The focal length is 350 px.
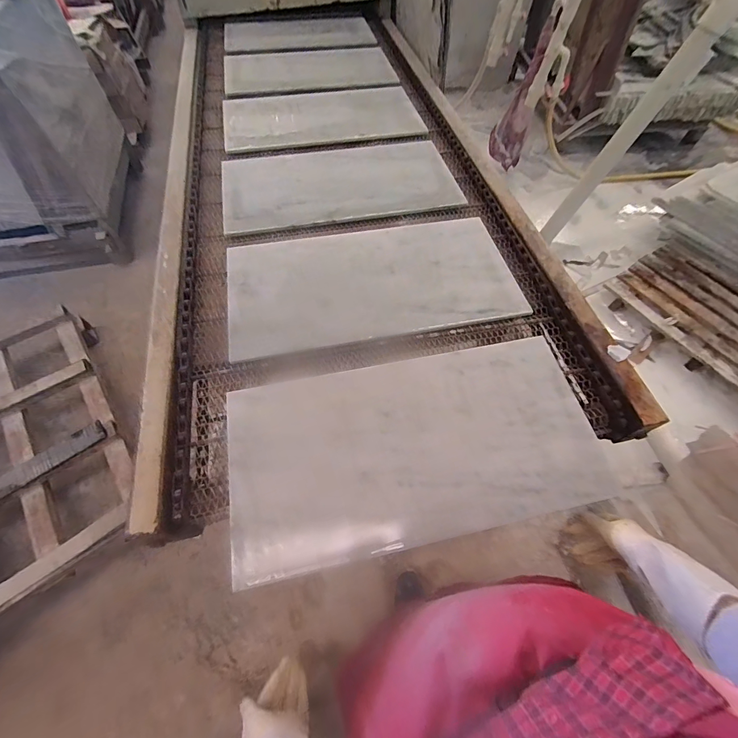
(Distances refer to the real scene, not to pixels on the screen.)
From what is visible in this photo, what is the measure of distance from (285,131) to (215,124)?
0.214 m

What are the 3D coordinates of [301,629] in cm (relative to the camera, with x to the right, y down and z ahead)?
(-20.4, 78.6, 104.3)

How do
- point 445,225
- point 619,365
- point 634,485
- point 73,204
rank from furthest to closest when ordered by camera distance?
point 73,204 > point 634,485 > point 445,225 > point 619,365

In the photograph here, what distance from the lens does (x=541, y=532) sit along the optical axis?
43.19 inches

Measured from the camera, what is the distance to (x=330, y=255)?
749 mm

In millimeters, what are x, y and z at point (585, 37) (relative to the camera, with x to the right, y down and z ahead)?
(1212, -1858, 1939)

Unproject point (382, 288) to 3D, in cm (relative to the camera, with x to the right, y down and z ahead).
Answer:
(2.9, -16.8, 72.5)

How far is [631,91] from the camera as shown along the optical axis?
6.219ft

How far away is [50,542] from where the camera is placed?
101.4 cm

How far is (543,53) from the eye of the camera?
5.219 ft

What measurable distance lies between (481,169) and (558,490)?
0.863 m

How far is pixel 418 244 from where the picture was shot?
2.550 feet

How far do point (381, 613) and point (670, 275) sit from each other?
1878 mm

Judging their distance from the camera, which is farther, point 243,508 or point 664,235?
point 664,235

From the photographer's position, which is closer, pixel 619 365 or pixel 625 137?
pixel 619 365

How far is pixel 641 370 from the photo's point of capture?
1.457 m

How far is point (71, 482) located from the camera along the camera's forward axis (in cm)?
116.1

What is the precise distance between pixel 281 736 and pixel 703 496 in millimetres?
1272

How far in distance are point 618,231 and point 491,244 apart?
1546mm

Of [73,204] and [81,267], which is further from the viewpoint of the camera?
[81,267]

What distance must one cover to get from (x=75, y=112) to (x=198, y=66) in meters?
0.651

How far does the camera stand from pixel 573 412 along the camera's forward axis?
0.604 m

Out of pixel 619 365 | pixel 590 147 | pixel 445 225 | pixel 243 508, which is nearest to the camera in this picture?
pixel 243 508
